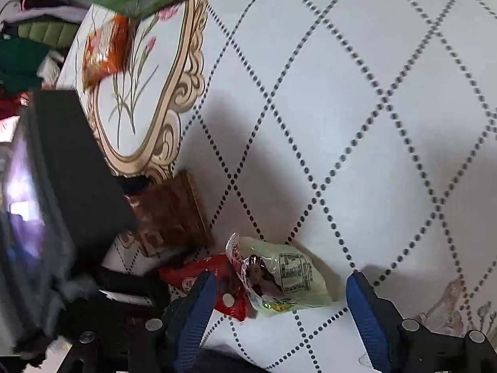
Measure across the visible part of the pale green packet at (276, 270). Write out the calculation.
Actual size ≈ 3.9 cm
Endpoints: (245, 287), (307, 255)
Size in pixels = sqrt((307 - 245)^2 + (287 - 255)^2) = 70 px
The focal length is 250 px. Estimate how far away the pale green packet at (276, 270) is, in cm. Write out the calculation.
Distance from the camera = focal length * actual size / size in pixels = 250 * 3.9 / 70 = 13.9 cm
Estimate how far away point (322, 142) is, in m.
0.119
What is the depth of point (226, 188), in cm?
14.6
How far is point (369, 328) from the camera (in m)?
0.078
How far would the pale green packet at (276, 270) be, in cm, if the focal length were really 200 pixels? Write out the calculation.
Distance from the camera = focal length * actual size / size in pixels = 200 * 3.9 / 70 = 11.1 cm
